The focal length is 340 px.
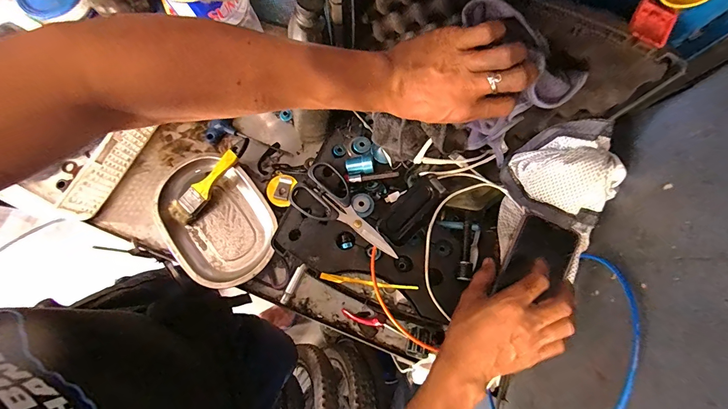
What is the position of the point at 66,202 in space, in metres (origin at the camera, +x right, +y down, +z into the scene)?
(-0.423, -0.003, 0.489)

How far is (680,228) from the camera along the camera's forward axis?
323 millimetres

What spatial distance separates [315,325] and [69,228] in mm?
1046

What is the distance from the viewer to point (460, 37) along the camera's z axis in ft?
1.015

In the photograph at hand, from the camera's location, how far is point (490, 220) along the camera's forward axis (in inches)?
19.84

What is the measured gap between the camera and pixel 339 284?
479 mm

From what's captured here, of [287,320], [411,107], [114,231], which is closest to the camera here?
[411,107]

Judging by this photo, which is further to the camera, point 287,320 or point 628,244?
point 287,320

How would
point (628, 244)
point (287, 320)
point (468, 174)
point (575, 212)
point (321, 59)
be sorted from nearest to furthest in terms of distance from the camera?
point (321, 59)
point (628, 244)
point (575, 212)
point (468, 174)
point (287, 320)

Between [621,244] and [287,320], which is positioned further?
[287,320]

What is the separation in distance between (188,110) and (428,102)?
0.213 meters

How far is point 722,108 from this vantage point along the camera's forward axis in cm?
32.6

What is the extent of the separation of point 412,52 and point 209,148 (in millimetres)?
410

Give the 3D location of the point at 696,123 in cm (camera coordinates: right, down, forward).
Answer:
(33.7, -8.2, 34.8)

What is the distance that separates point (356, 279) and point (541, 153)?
0.971ft

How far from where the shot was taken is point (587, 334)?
0.392 m

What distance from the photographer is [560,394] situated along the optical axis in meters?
0.400

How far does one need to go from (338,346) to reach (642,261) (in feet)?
3.130

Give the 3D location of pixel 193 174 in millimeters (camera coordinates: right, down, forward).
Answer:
(-276, -49, 557)

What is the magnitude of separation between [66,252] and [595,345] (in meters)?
1.698

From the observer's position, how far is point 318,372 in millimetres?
955

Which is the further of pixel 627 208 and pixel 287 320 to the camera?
pixel 287 320

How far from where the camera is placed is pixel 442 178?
1.619 feet
